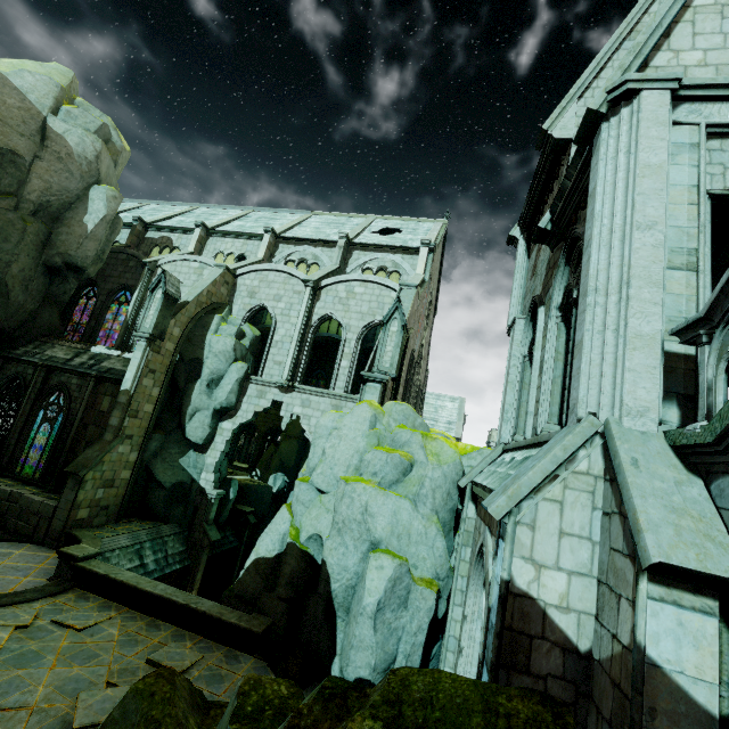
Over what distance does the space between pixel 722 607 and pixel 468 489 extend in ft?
25.9

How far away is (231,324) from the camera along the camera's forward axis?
22266 millimetres

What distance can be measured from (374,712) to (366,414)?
10.5m

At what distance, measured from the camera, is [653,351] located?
459 cm

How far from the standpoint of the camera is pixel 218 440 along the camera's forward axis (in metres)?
20.5

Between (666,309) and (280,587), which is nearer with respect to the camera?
(666,309)

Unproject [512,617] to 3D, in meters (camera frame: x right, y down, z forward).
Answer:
(1.76, 3.03, 4.35)

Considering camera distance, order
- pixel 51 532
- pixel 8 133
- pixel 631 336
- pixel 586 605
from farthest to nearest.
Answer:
pixel 8 133
pixel 51 532
pixel 631 336
pixel 586 605

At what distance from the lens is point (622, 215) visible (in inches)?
208

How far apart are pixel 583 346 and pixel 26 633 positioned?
1487 centimetres

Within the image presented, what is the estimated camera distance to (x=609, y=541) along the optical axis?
4.16 metres

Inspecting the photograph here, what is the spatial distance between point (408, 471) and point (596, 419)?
25.2 feet

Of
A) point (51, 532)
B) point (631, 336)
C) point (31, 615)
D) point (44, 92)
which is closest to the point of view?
point (631, 336)

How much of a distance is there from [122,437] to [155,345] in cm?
461

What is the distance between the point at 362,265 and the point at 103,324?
1815cm

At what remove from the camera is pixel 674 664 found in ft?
10.7

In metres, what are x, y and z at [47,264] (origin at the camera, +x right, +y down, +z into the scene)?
(-18.11, -5.69, 20.81)

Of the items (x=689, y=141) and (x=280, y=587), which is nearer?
(x=689, y=141)

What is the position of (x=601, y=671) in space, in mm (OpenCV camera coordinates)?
(2516, 3252, 3861)

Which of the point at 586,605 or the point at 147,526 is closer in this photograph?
the point at 586,605

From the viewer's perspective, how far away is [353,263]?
85.3ft

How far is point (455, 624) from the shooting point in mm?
10195

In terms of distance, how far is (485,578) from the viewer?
7.09 meters
